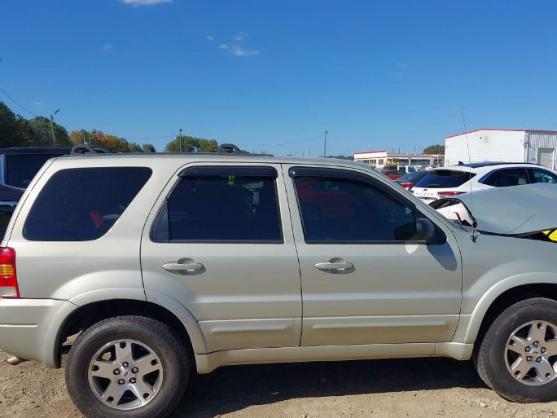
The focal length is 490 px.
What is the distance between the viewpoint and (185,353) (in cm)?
337

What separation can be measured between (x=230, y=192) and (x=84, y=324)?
1423 mm

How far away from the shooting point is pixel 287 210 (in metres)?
3.49

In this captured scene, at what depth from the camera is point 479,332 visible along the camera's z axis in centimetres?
364

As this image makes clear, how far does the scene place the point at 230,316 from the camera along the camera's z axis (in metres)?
3.35

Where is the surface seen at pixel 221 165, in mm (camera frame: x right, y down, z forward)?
(-405, -315, 3548)

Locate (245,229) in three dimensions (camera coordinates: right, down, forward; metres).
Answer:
(-0.23, 0.14, 3.45)

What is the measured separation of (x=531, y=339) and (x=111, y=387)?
3.03m

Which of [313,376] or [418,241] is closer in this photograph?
[418,241]

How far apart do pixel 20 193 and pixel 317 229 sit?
4.75 metres

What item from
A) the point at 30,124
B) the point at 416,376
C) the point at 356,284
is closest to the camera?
the point at 356,284

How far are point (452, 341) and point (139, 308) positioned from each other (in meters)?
2.29

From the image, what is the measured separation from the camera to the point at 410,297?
3.46 meters

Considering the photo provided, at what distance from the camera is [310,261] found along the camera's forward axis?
3.37m

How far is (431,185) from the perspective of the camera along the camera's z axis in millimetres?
10297

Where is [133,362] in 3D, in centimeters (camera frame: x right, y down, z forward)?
(-98, 104, 333)

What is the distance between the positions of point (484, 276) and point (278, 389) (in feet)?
6.07

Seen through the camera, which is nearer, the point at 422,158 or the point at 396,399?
the point at 396,399

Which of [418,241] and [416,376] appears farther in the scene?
[416,376]

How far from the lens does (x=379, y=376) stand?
4.14 metres

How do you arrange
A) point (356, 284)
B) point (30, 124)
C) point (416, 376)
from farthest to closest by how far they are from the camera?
1. point (30, 124)
2. point (416, 376)
3. point (356, 284)

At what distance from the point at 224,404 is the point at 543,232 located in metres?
3.10

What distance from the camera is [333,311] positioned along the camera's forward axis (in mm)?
3403
